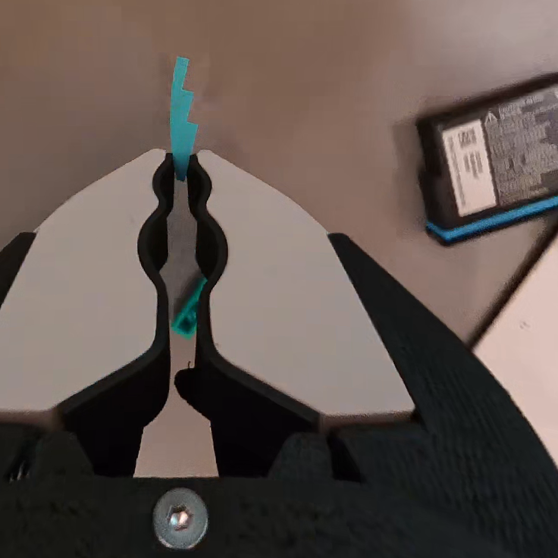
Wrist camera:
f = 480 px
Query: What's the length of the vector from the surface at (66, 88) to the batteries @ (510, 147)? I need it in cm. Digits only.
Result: 13.9
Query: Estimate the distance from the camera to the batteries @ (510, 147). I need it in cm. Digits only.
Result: 15.9
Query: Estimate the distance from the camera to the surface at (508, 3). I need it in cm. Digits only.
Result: 14.9
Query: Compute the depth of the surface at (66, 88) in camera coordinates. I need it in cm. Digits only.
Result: 13.2
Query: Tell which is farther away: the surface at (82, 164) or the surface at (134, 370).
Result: surface at (82, 164)
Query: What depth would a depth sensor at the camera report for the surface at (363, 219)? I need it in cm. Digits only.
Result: 17.3
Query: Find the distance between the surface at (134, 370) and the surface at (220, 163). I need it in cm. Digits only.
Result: 6.1
